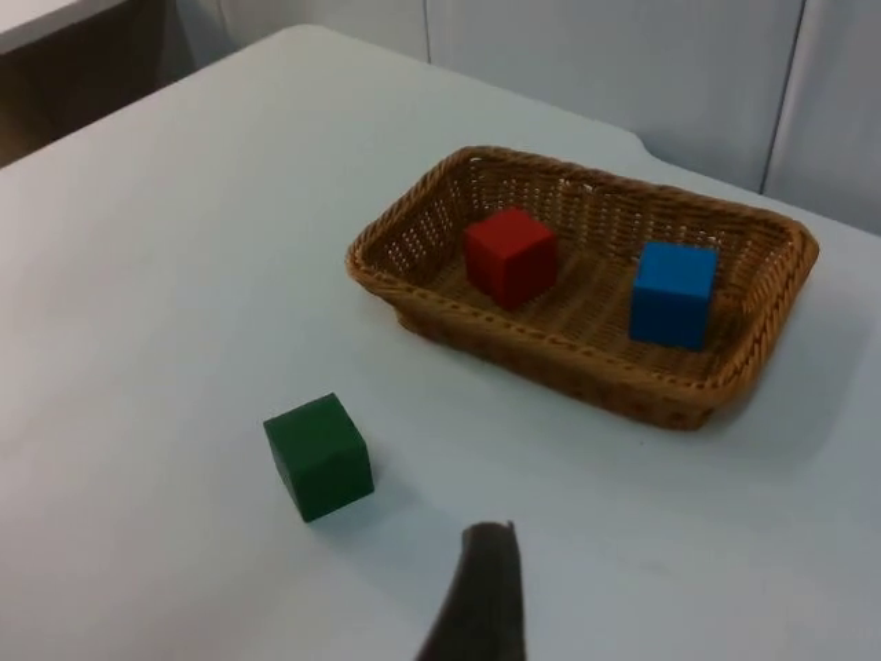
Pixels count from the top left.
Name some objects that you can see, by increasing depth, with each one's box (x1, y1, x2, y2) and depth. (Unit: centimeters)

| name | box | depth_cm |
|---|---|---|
| green cube | [264, 394, 374, 522] | 49.6 |
| brown wicker basket | [347, 147, 819, 430] | 52.5 |
| blue cube | [629, 242, 717, 350] | 55.8 |
| red cube | [464, 209, 558, 310] | 59.7 |

